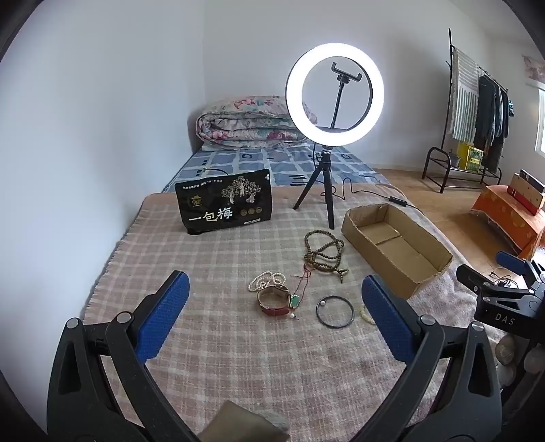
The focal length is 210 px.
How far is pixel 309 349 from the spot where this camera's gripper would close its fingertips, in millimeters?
233

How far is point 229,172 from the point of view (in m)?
0.911

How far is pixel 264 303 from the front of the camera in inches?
13.84

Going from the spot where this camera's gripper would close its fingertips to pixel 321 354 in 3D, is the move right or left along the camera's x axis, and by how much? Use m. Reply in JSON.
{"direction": "right", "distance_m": 0.075}

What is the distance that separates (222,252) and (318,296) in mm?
233

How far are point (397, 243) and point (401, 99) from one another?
72.81 inches

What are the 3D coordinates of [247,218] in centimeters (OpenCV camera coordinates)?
(-6.8, 1.0, 54.4)

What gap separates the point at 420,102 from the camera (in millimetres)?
1528

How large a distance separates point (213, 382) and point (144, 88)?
869mm

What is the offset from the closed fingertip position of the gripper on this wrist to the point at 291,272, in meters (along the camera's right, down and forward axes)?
(0.038, 0.083, 0.285)

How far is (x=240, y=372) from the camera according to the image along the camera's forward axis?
241mm

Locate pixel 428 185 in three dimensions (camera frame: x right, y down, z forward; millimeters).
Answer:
(1523, -284, 1639)

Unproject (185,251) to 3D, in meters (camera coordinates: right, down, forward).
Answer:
(-0.206, 0.088, 0.458)

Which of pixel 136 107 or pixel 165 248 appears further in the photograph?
pixel 136 107

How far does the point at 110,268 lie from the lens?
0.381 m

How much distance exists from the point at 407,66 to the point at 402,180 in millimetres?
1186

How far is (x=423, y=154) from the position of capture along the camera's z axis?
1.851 m

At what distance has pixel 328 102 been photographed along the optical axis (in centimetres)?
158.5

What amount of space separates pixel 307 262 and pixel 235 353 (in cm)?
24.0

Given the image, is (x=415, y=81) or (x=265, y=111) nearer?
(x=265, y=111)

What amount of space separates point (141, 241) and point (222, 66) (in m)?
1.519

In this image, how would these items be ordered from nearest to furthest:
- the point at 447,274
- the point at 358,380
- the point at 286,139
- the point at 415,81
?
the point at 358,380, the point at 447,274, the point at 286,139, the point at 415,81

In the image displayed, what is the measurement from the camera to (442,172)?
1.889 meters

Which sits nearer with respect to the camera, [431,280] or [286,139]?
[431,280]

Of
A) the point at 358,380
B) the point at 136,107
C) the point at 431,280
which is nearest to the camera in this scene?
the point at 358,380

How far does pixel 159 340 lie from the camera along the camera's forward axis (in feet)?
0.226

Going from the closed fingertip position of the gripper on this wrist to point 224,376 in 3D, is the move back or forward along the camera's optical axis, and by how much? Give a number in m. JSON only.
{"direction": "forward", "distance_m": 0.102}
